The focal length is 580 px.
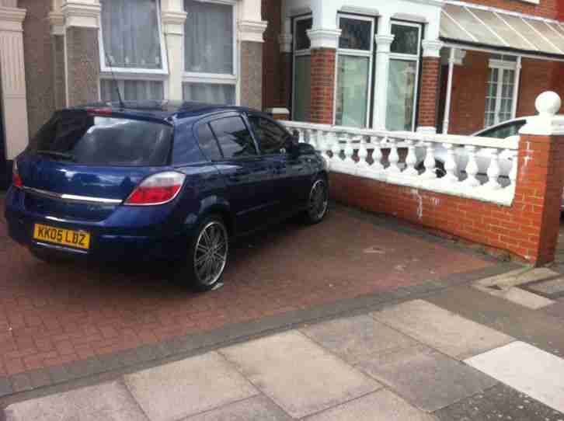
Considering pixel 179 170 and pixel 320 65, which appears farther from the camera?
pixel 320 65

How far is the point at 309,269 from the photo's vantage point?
6160 mm

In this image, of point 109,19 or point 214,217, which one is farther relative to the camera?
point 109,19

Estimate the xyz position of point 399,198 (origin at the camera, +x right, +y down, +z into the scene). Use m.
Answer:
(1.63, -0.17, 8.07)

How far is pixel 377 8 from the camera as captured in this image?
1105 cm

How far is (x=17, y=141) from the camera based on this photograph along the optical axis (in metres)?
8.77

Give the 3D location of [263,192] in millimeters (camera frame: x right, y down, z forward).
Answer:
(-194, -194, 6195)

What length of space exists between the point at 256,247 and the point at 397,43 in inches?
264

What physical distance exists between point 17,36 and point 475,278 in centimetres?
711

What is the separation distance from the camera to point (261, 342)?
14.5ft

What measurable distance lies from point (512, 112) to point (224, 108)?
41.0 feet

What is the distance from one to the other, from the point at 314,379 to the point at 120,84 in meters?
6.25

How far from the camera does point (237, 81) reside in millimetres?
9695

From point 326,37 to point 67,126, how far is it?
637cm

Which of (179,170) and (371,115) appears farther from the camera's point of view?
(371,115)

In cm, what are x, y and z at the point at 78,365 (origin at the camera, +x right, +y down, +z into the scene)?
(-138, 105, 395)

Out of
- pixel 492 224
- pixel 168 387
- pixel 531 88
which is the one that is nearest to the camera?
pixel 168 387

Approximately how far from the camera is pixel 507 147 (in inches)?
258

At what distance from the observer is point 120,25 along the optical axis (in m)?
8.55

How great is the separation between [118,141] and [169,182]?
22.9 inches

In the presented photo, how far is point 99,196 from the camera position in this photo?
4.58 metres

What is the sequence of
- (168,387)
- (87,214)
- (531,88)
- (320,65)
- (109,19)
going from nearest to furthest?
1. (168,387)
2. (87,214)
3. (109,19)
4. (320,65)
5. (531,88)

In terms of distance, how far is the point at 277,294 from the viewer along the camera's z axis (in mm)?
5391
